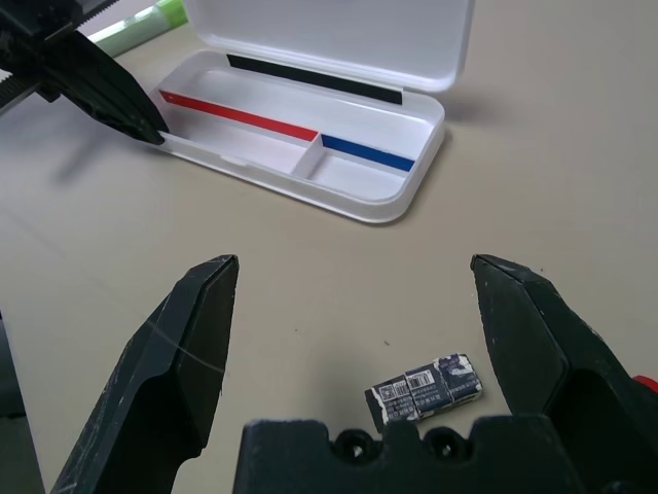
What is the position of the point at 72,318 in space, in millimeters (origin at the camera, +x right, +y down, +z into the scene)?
(-126, 37, 202)

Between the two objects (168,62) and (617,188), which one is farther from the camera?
(168,62)

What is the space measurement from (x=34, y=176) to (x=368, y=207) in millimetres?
231

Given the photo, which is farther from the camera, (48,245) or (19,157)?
(19,157)

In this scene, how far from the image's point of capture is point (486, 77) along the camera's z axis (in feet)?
0.822

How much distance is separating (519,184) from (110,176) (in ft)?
0.794

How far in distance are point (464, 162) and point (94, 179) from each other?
22.8 centimetres

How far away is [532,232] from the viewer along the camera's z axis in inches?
7.37

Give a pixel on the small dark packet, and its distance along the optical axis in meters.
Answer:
[426,387], 0.146 meters

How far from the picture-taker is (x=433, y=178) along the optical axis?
0.216 meters

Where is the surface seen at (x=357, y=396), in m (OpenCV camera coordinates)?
(0.014, 0.060, 0.160)

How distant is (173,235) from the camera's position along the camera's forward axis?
0.220 metres

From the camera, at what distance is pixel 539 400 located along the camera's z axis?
0.267 ft

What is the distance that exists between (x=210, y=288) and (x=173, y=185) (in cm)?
16.4

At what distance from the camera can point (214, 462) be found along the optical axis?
15.4 centimetres

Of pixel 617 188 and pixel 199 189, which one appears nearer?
pixel 617 188

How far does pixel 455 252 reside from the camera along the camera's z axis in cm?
18.8

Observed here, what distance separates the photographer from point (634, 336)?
15.5 cm
